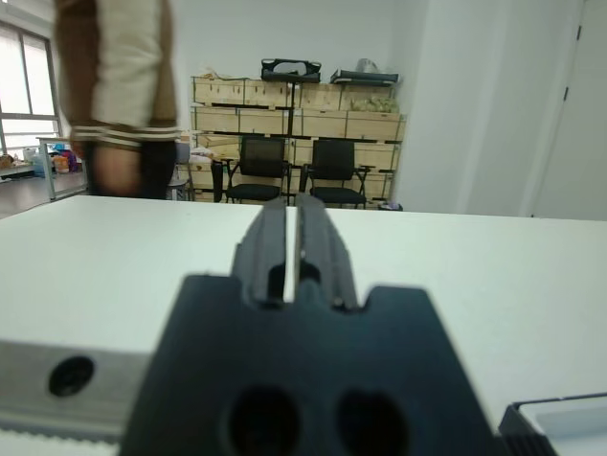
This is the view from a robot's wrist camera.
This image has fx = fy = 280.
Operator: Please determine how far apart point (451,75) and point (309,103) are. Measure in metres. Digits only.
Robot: 1.16
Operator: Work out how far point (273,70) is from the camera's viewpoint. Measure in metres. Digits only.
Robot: 2.59
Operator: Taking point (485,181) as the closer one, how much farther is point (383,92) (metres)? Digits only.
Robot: 0.36
